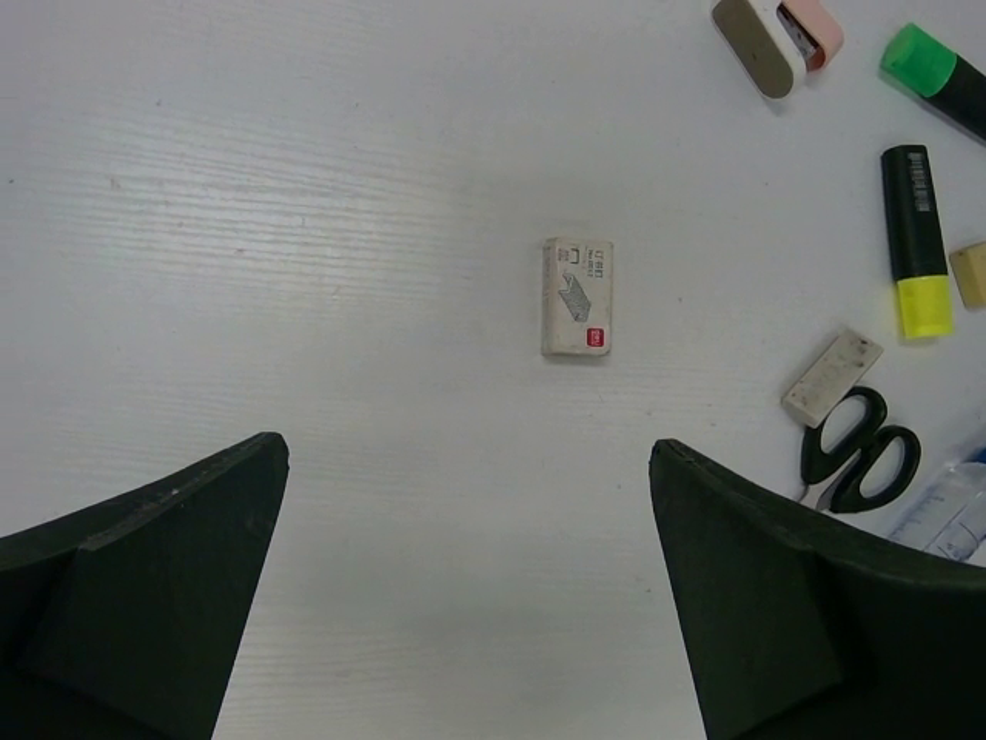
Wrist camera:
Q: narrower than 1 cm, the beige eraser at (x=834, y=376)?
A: Nope
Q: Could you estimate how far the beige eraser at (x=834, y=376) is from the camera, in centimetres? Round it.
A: ~30 cm
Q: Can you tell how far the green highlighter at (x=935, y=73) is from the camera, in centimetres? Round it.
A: ~32 cm
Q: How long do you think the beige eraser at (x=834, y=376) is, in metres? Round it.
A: ~0.06 m
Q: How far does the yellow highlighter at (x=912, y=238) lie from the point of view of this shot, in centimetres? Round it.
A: ~32 cm
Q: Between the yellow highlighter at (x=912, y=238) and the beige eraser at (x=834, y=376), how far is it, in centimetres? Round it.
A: ~9 cm
